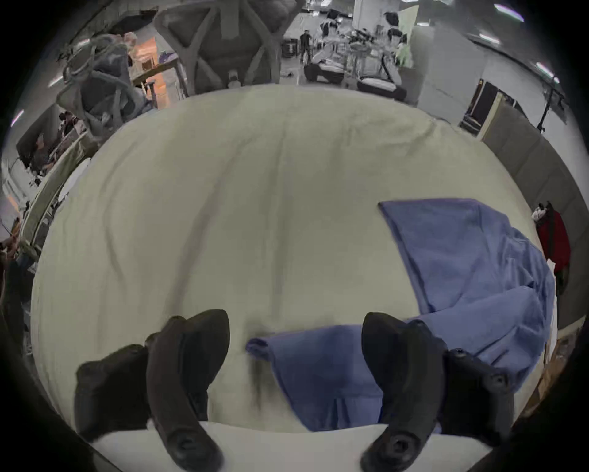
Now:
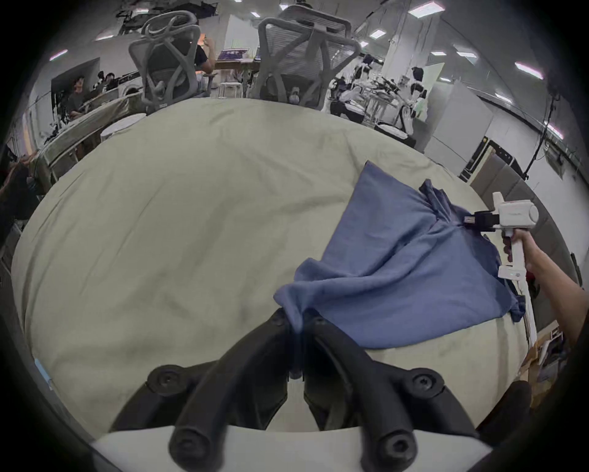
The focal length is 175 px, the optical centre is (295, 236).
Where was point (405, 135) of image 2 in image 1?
[393, 85]
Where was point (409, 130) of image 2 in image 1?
[396, 79]
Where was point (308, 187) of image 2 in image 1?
[166, 287]
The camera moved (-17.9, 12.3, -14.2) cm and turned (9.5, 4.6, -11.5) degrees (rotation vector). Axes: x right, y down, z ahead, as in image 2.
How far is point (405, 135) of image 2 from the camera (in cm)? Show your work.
In image 1: (393, 85)
Lens distortion: too large to triangulate
Depth by eye ≈ 212.0 cm
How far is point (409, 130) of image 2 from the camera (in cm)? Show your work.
In image 1: (396, 79)
Lens distortion: too large to triangulate
Depth by eye ≈ 210.2 cm
